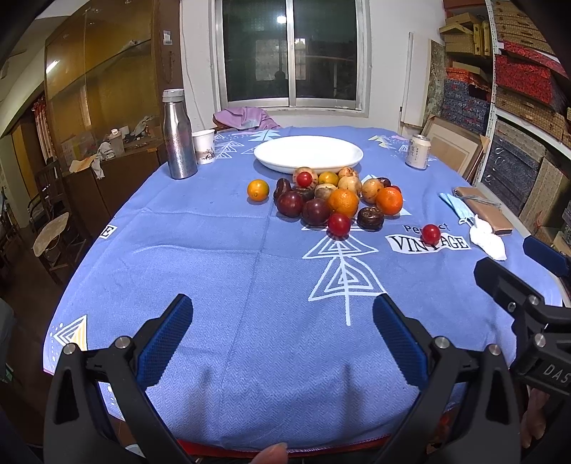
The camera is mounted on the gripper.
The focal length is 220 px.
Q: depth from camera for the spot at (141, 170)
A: ~108.1cm
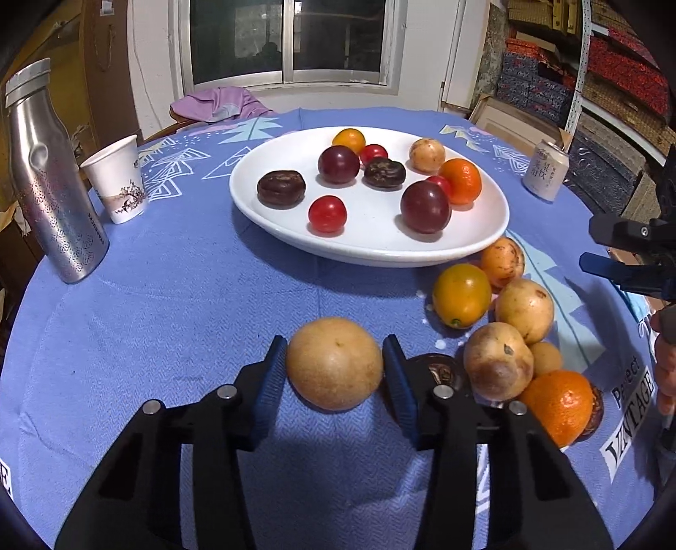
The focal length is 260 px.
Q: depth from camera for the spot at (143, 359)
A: ~12.2cm
